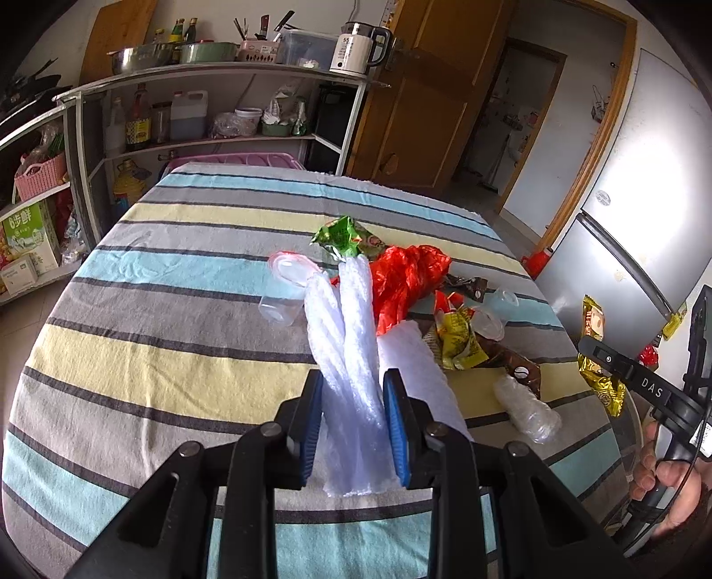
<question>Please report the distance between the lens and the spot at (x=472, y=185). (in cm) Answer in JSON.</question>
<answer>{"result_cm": 290}</answer>
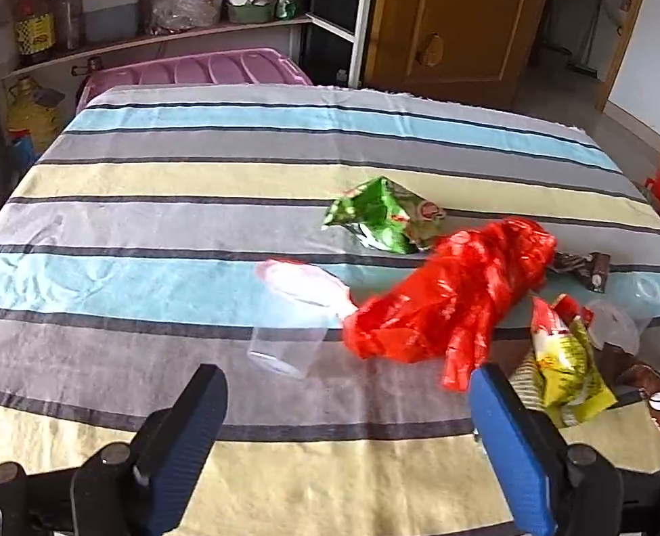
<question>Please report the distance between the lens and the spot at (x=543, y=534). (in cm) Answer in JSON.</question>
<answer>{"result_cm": 6}</answer>
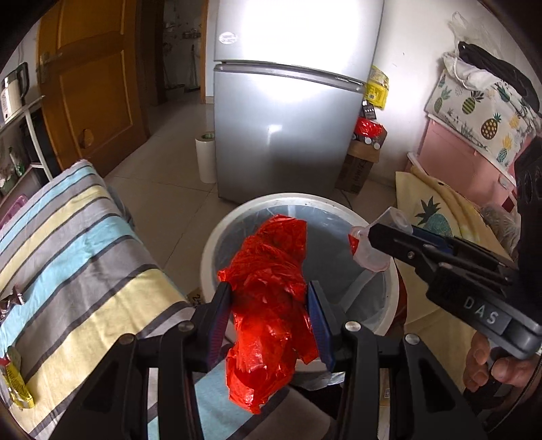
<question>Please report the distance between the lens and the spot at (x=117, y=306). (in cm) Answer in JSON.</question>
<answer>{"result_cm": 14}</answer>
